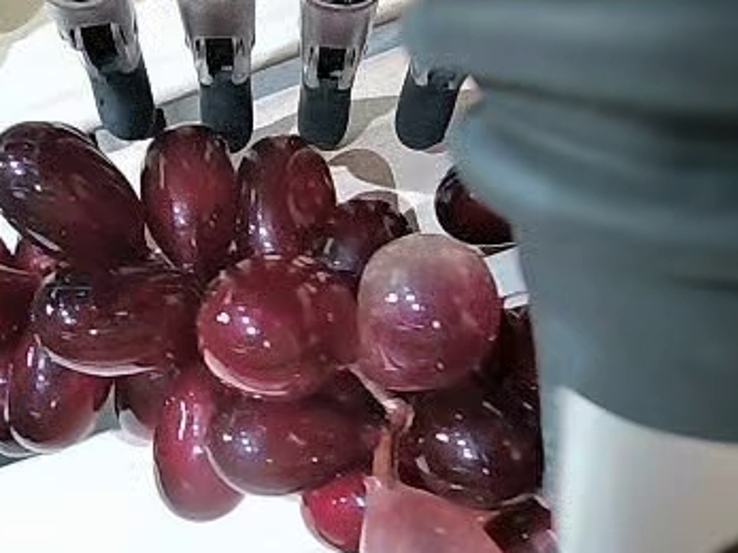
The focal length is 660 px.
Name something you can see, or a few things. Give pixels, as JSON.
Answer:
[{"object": "red grapes", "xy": [222, 334]}]

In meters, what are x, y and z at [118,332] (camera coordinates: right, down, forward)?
(-0.047, 0.011, 0.120)

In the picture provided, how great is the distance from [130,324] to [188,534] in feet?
0.183

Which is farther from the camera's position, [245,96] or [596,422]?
[245,96]

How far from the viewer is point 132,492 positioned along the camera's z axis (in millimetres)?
150

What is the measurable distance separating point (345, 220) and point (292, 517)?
67 mm

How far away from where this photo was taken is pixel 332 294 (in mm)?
102

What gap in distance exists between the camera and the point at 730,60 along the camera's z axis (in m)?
0.050

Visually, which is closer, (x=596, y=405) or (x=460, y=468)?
(x=596, y=405)

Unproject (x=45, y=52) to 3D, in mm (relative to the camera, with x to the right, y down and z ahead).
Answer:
(-97, -67, 192)

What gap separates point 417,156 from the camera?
178mm

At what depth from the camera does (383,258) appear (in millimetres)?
108

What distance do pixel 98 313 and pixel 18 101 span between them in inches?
4.05

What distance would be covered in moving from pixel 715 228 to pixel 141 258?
115 millimetres

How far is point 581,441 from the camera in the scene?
7.1cm

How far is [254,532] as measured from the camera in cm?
14.6

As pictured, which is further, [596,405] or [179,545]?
[179,545]

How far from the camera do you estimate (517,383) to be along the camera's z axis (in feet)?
0.372
